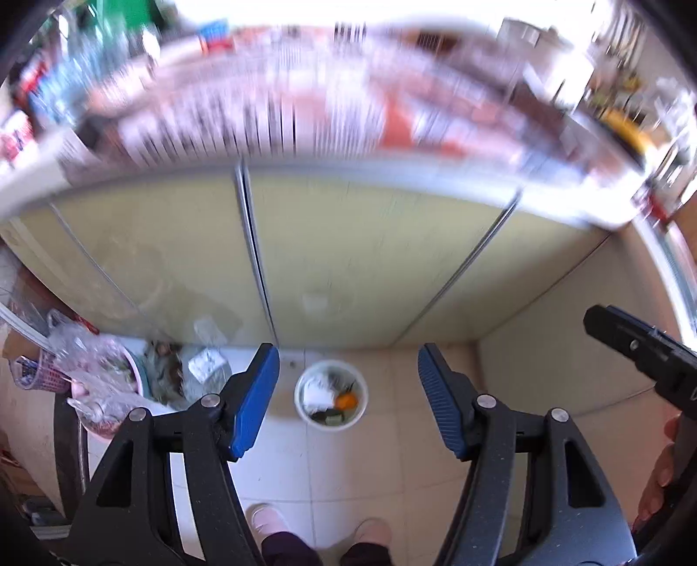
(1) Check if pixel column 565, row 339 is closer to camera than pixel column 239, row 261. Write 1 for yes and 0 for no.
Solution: 0
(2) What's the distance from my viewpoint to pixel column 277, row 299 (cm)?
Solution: 49.8 centimetres.
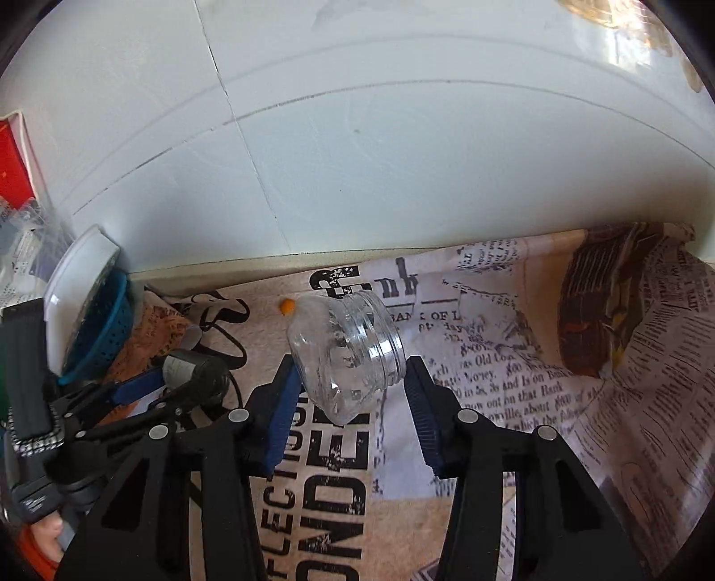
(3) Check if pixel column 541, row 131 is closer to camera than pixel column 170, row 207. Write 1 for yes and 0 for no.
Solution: 1
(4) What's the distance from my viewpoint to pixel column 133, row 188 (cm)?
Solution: 24.5 centimetres.
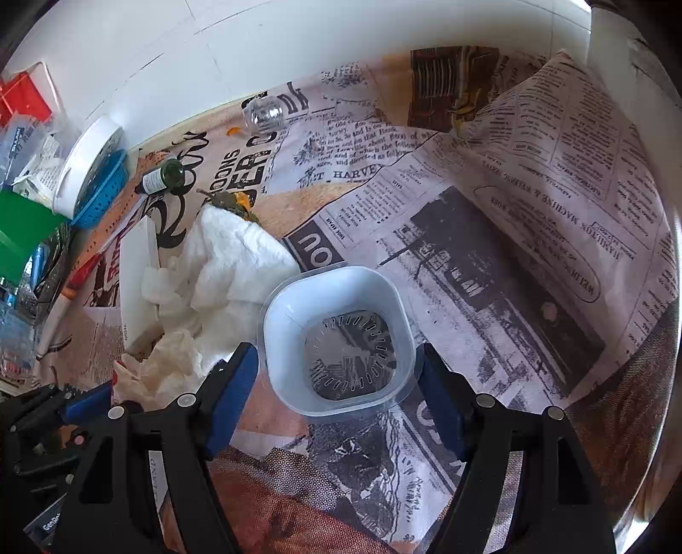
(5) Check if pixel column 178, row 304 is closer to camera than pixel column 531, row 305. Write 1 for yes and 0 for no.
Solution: 0
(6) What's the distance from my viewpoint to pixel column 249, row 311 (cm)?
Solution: 13.8 centimetres.
